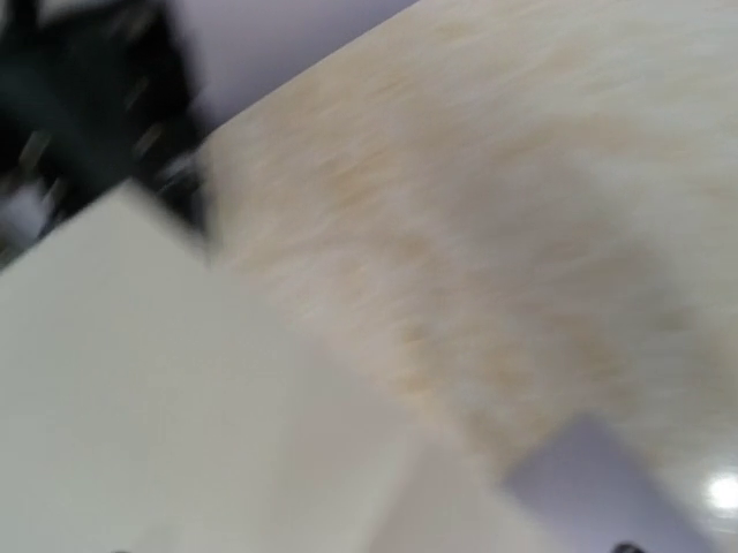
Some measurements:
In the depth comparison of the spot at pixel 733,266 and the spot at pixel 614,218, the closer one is the spot at pixel 733,266.
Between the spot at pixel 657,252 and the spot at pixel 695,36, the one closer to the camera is the spot at pixel 657,252.
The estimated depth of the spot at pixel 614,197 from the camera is 37 centimeters.
